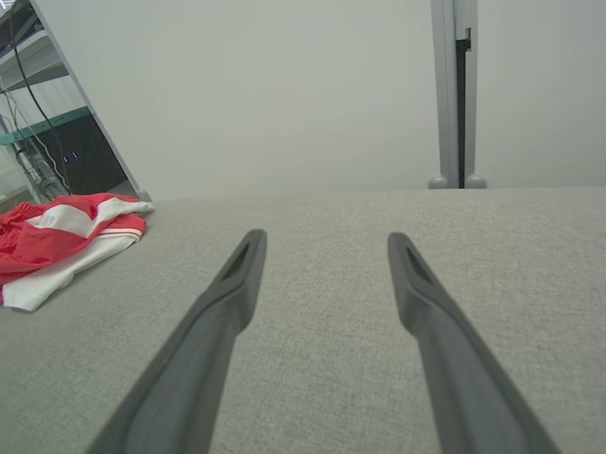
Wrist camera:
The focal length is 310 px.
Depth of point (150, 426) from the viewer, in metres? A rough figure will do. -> Estimated at 0.05 metres.
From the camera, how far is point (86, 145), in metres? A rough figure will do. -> Depth: 1.96 metres.
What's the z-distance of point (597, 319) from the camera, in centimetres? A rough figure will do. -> Close to 16 centimetres.
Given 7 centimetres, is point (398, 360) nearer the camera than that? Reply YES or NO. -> NO
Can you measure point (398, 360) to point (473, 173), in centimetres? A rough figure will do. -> I get 53 centimetres.
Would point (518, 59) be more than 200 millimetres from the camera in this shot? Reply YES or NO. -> YES
